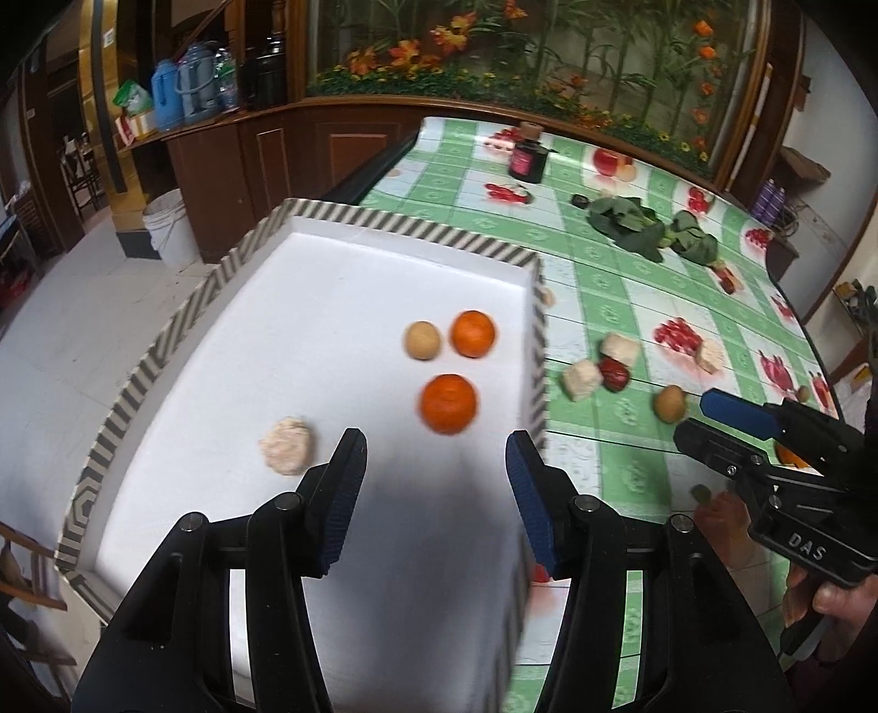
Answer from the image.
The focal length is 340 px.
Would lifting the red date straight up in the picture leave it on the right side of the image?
yes
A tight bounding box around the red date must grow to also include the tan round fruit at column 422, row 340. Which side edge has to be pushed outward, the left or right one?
left
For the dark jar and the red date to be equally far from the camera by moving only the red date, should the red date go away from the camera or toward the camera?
away from the camera
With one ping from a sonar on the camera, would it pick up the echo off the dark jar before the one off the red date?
no
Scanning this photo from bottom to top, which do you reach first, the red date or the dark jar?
the red date
